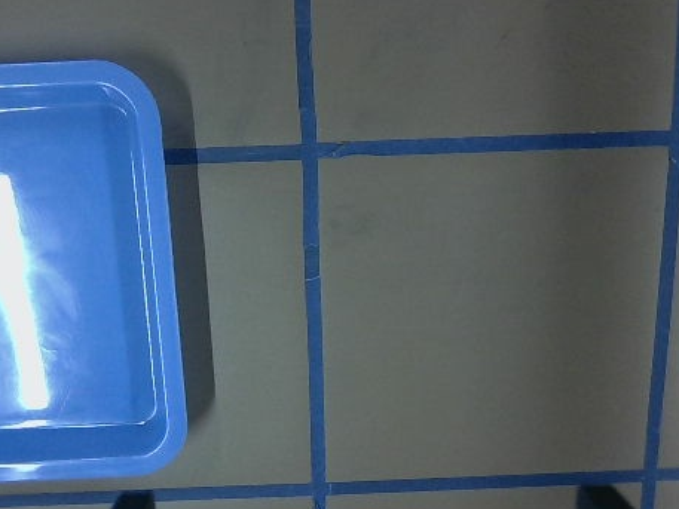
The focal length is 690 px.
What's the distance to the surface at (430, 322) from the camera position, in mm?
~470mm
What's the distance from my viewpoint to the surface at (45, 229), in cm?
~44.0cm
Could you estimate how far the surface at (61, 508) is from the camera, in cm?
~48.6cm
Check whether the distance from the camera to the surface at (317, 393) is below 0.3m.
no
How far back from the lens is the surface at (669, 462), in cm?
~50.3cm
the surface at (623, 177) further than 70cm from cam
no
